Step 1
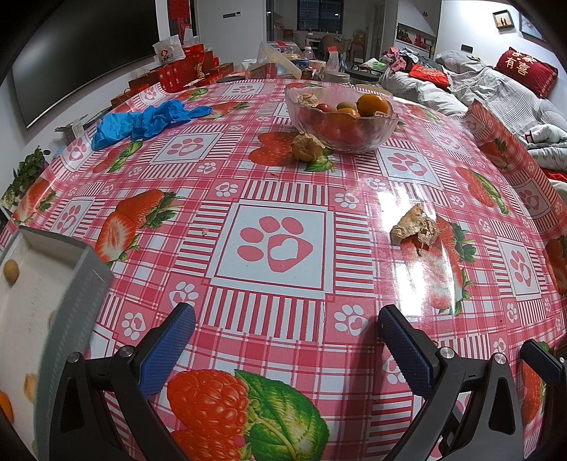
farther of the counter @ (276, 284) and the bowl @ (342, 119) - The bowl
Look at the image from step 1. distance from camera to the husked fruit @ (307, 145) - 179 mm
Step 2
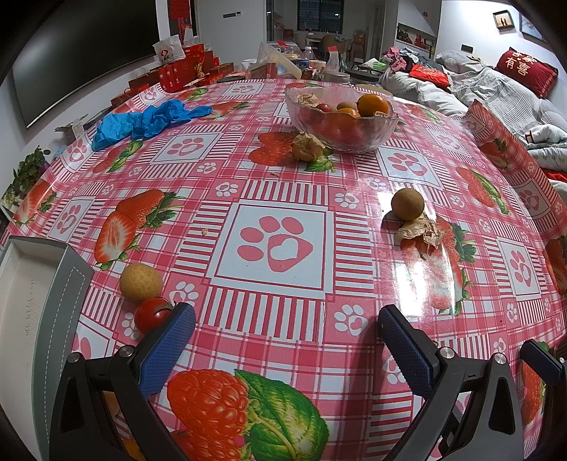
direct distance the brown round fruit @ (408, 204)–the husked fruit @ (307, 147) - 98 mm
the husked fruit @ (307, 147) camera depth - 180 mm
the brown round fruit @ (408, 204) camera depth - 139 mm
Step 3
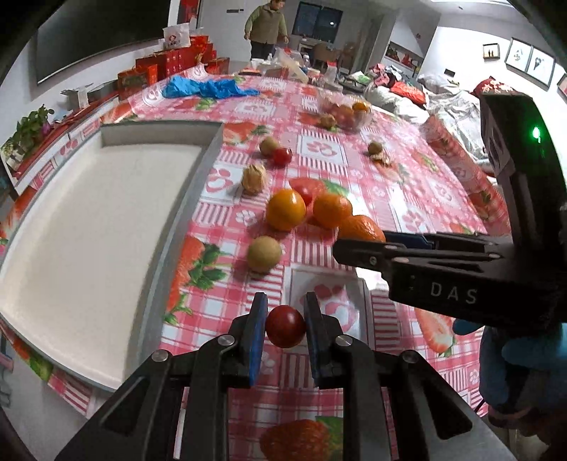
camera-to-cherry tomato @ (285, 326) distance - 106 mm
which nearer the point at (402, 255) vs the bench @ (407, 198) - The point at (402, 255)
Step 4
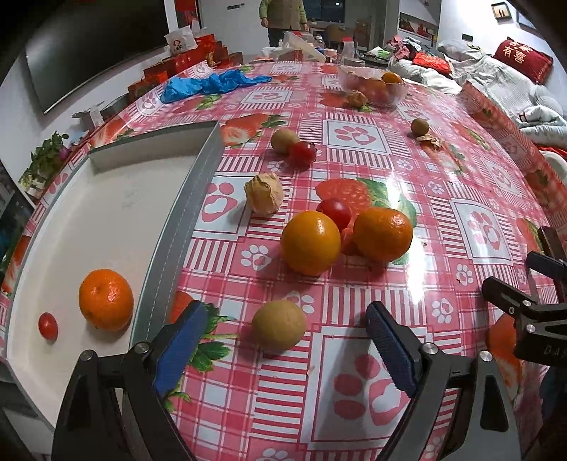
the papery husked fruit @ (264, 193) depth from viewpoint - 140 mm
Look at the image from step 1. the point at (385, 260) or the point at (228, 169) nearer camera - The point at (385, 260)
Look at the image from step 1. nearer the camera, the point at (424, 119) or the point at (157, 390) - The point at (157, 390)
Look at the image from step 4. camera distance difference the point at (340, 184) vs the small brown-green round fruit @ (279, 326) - 79 mm
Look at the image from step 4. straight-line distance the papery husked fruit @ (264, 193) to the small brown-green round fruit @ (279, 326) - 84 mm
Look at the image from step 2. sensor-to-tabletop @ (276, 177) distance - 182 mm
